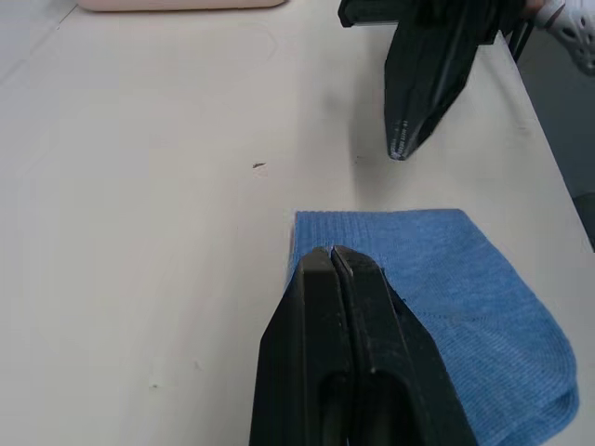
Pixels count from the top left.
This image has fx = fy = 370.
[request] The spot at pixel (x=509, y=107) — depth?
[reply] It's about 22.3cm away.
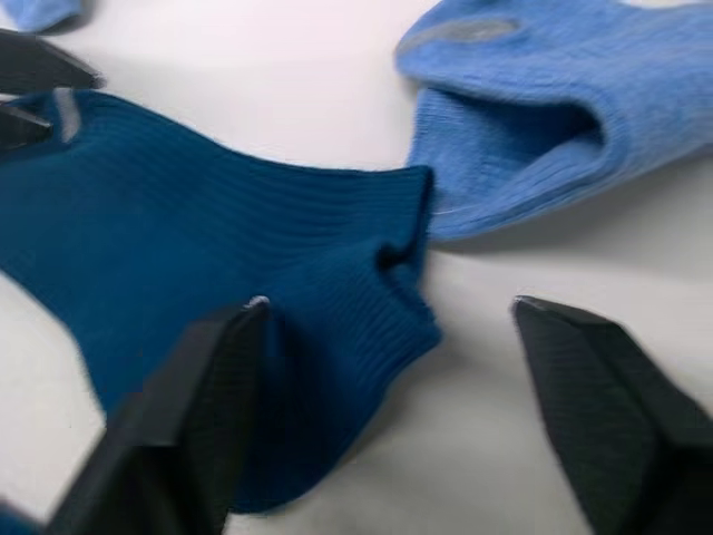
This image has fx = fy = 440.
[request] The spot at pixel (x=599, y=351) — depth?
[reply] It's about 6.9cm away.
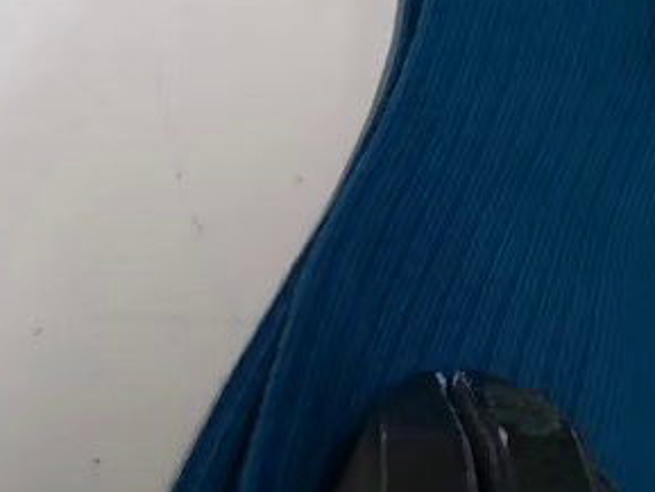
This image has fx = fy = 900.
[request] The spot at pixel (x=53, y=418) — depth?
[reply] It's about 9.1cm away.
